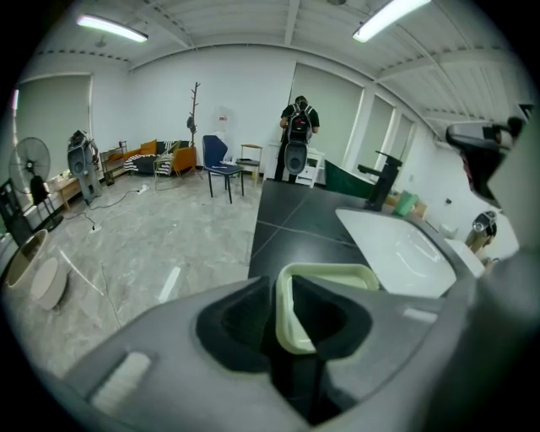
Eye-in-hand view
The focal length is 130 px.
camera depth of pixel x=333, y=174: 220.5 cm
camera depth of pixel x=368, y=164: 270.9 cm
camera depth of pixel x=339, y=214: 30.3 cm
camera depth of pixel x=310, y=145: 251.1 cm
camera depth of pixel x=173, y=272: 73.7 cm
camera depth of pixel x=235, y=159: 232.3 cm
